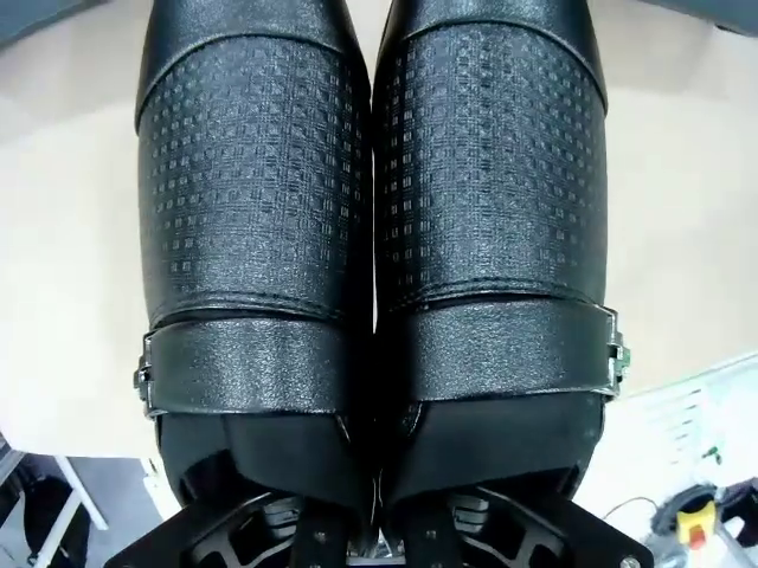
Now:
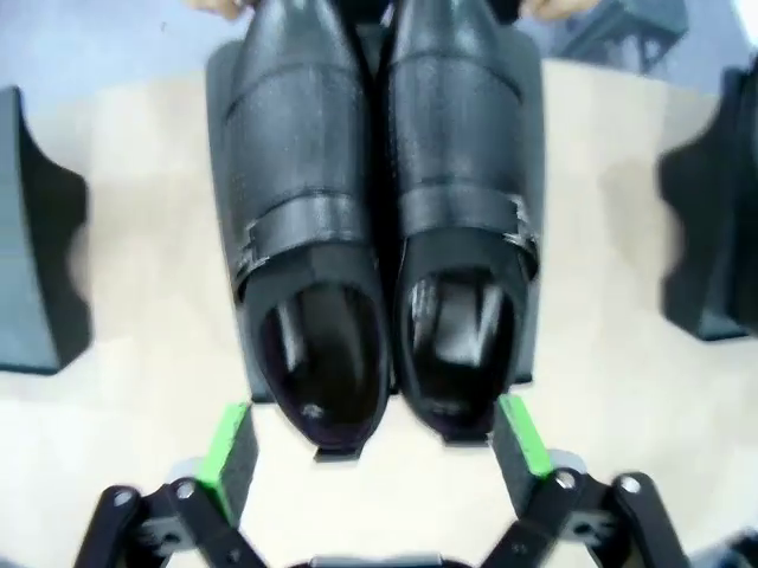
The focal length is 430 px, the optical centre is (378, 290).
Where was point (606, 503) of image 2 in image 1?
on the gripper
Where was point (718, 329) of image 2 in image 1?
out of view
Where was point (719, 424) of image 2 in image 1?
out of view
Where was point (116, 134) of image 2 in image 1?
out of view
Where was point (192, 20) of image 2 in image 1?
out of view
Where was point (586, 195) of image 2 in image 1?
out of view
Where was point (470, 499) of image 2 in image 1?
[700, 189]
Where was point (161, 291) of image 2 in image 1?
out of view
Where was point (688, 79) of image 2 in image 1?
out of view
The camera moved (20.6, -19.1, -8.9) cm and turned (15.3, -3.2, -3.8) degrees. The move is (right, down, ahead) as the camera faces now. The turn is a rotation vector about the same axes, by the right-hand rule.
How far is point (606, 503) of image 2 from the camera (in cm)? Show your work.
Match in image 1: it moves with the camera, so can't triangulate
Depth ≈ 8.6 cm
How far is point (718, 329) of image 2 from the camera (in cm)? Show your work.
Match in image 1: out of view, so can't triangulate
Depth ≈ 30.8 cm
